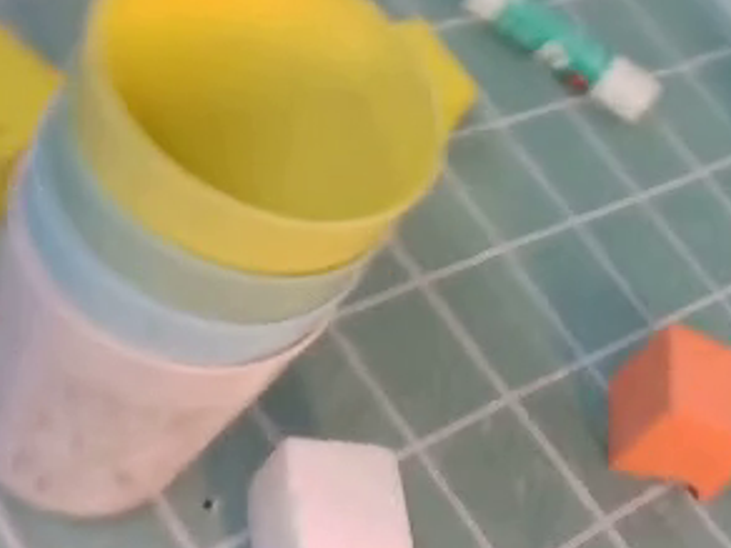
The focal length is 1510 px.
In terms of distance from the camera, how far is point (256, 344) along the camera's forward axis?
0.317 metres

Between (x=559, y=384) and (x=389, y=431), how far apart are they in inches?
2.53

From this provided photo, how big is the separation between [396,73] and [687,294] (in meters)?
0.229

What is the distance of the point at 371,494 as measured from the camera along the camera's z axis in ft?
1.227

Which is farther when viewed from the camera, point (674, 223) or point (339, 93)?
point (674, 223)

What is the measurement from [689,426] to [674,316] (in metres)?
0.072

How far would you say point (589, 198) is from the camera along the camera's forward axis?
1.701 ft

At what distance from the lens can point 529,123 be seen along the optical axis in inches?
20.84

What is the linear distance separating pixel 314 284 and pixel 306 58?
5.2 centimetres

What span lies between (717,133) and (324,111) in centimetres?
29.2

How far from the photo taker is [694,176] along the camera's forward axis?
0.554m

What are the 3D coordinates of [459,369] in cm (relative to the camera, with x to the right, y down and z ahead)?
(2.8, 2.8, 44.5)

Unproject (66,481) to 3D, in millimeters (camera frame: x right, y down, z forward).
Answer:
(-69, 48, 361)

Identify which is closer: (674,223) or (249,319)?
(249,319)

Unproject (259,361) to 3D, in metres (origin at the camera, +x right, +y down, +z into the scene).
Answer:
(-0.022, 0.019, 0.325)

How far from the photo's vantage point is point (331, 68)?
1.057 feet

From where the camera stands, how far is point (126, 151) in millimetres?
273

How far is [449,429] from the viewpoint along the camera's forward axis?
430 mm

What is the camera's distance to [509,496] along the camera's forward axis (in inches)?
16.67

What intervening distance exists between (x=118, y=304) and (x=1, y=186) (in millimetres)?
109
